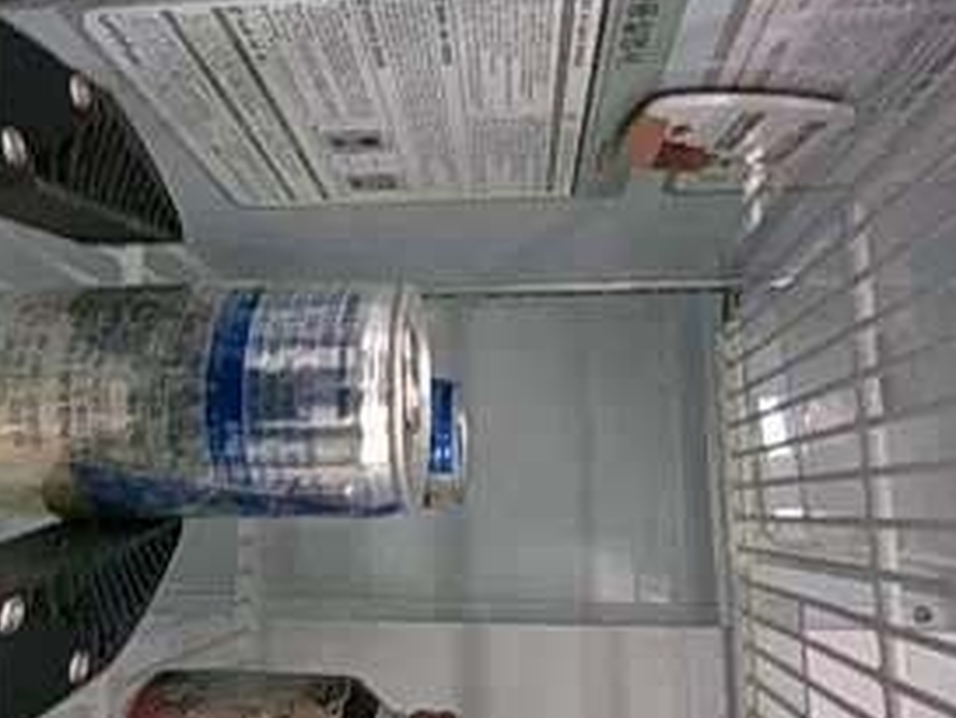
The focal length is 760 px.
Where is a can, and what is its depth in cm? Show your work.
Position in the image: (180, 401)
Edges: (113, 288), (113, 513)
Size in pixels = 513 - 288 = 225 px
Actual size ≈ 4.8 cm
Depth = focal length * actual size / size in pixels = 760 * 4.8 / 225 = 16.2 cm
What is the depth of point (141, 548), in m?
0.150
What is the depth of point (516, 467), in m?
0.458
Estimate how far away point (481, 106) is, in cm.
24.6
